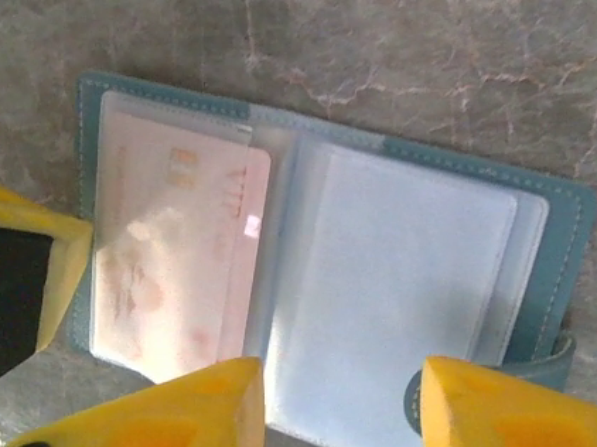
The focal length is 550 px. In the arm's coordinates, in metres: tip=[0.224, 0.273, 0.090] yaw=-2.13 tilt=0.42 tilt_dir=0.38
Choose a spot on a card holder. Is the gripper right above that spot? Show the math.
Card holder: at (406, 252)
Going straight down, the gripper lands at: (422, 253)
Gap right in the picture ≈ -0.004 m
Gap up in the picture ≈ 0.001 m
Picture right, in the arm's axes = (cos(yaw), sin(yaw)) = (cos(-2.13), sin(-2.13)) = (-0.531, -0.848)
Picture up, in the arm's axes = (-sin(yaw), cos(yaw)) = (0.848, -0.531)
Move = gap right × picture right + gap up × picture up = -0.004 × (-0.531, -0.848) + 0.001 × (0.848, -0.531) = (0.003, 0.003) m
Goal = tip + move = (0.224, 0.273) + (0.003, 0.003) = (0.227, 0.276) m
Length of the move = √(0.003² + 0.003²) = 0.004 m
Lined up (within 0.02 m)? 0.004 < 0.02, so yes
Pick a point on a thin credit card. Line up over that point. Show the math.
Thin credit card: at (180, 191)
Going straight down, the gripper lands at: (422, 253)
Gap right in the picture ≈ -0.075 m
Gap up in the picture ≈ 0.014 m
Picture right, in the arm's axes = (cos(yaw), sin(yaw)) = (cos(-2.13), sin(-2.13)) = (-0.531, -0.848)
Picture up, in the arm's axes = (-sin(yaw), cos(yaw)) = (0.848, -0.531)
Move = gap right × picture right + gap up × picture up = -0.075 × (-0.531, -0.848) + 0.014 × (0.848, -0.531) = (0.052, 0.056) m
Goal = tip + move = (0.224, 0.273) + (0.052, 0.056) = (0.276, 0.329) m
Length of the move = √(0.052² + 0.056²) = 0.076 m
Lined up before moving (within 0.02 m)? 0.076 ≥ 0.02, so no
